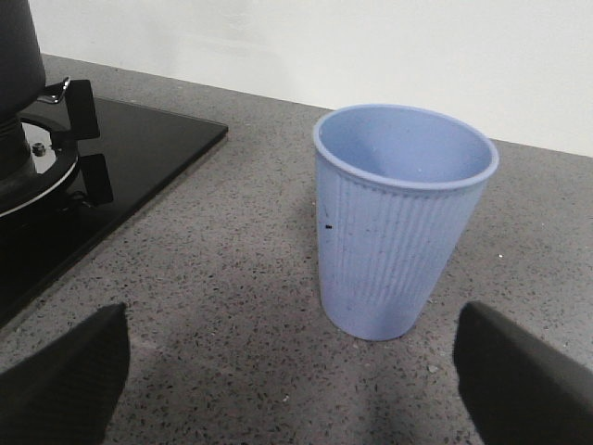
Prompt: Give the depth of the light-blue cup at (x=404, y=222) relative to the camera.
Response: 18.3cm

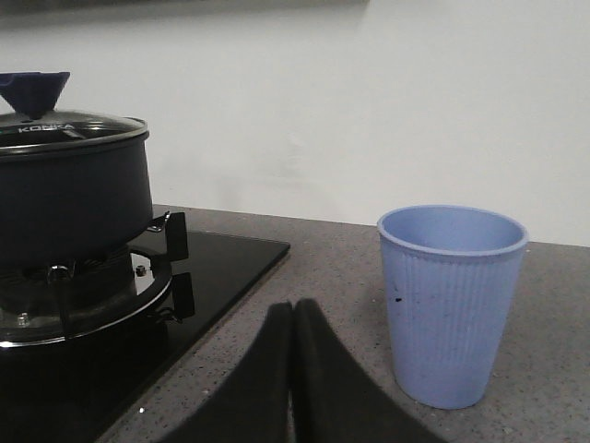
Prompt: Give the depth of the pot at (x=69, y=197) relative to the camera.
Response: 32.5cm

